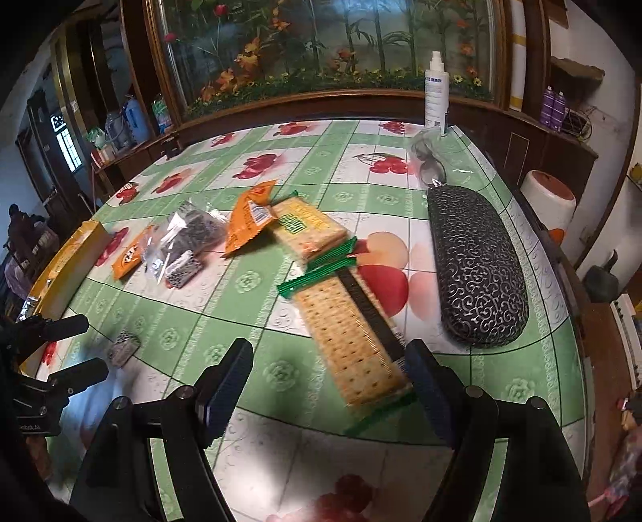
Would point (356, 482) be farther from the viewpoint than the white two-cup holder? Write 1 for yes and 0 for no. I don't see a white two-cup holder.
Please report the distance between the lens and the white spray bottle. Report lengths in inches. A rough figure will do. Reply in plain English. It's 12 inches away.
How far into the scene is the long cracker pack near (349, 333), counting from the camera? Report lengths in inches. A rough figure will do. Reply in plain English. About 5 inches from the camera.
